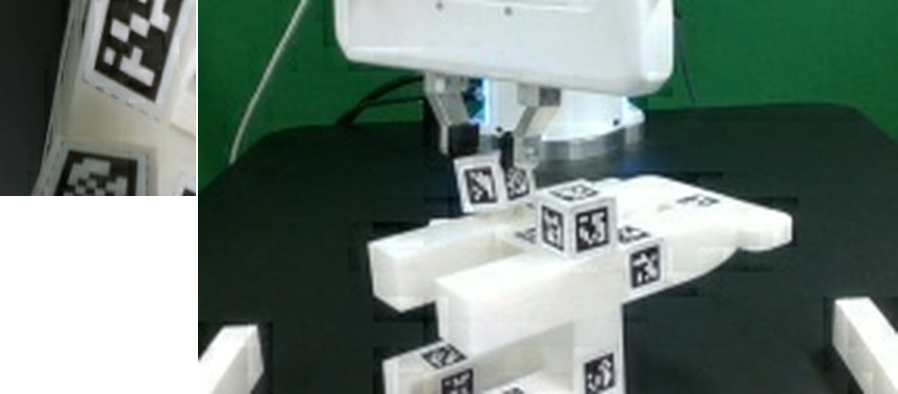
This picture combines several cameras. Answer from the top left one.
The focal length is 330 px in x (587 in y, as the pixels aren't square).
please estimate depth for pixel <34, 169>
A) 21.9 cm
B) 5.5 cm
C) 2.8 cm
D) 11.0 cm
A)
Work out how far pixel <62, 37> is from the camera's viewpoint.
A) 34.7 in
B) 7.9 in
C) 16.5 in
B)
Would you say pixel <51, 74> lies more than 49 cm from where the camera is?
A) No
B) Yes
A)
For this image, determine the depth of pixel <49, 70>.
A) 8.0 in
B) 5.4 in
A)
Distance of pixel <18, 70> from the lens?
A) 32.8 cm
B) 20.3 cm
B)
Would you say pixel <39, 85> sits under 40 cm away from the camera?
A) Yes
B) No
A)
